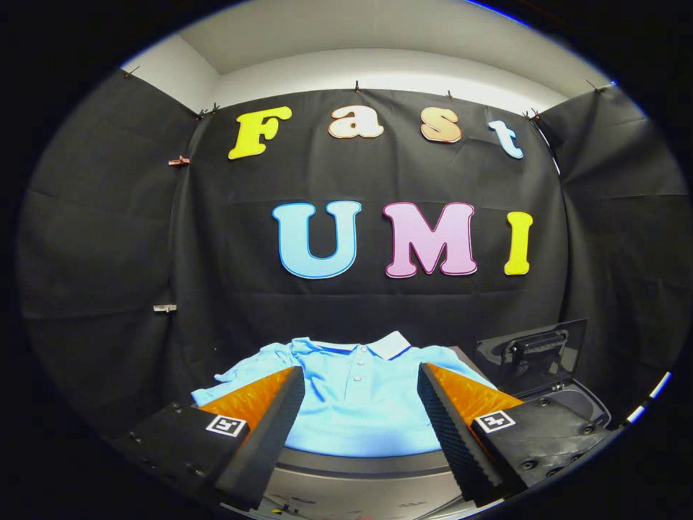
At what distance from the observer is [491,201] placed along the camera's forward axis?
2.606 ft

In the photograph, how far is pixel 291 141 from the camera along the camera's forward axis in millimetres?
854

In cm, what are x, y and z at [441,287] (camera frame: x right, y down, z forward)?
(35.4, 11.9, 81.4)

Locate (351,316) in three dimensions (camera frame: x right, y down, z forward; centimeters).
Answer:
(1.8, 23.7, 82.8)

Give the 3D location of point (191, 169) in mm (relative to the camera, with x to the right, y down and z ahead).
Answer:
(-786, -519, 879)

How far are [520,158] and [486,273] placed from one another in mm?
700

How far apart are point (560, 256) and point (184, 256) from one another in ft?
5.700

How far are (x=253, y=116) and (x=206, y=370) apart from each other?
4.617 ft

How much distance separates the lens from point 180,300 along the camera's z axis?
0.831m

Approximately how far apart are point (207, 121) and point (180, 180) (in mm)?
442

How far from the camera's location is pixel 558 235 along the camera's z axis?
2.476 ft

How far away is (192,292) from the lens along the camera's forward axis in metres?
0.834

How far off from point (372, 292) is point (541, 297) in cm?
78.8

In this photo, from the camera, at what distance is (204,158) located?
876 millimetres

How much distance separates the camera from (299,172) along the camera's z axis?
33.33 inches

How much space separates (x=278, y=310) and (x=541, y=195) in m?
1.318

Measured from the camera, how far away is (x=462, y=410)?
0.246ft

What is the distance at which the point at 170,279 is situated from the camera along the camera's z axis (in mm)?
819
